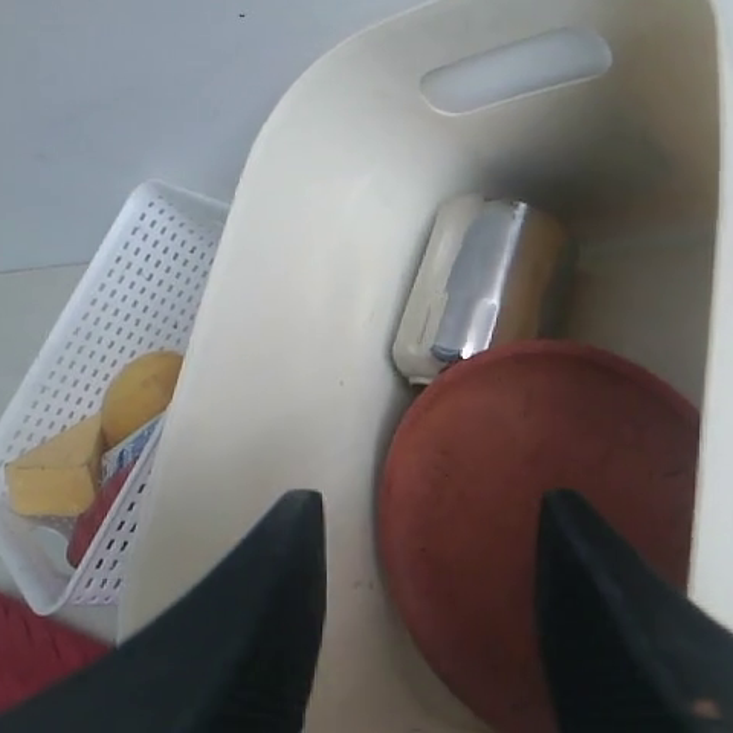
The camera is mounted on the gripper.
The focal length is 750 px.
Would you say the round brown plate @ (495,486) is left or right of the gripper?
Right, judging by the image.
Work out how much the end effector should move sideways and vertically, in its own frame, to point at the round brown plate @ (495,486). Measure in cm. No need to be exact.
Move 3cm to the right and 8cm down.
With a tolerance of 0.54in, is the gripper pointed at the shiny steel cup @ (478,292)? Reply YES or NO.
NO
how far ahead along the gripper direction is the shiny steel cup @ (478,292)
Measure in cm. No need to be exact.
Estimated 19cm.
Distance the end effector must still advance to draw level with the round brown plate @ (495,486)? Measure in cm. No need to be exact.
It's 15cm.
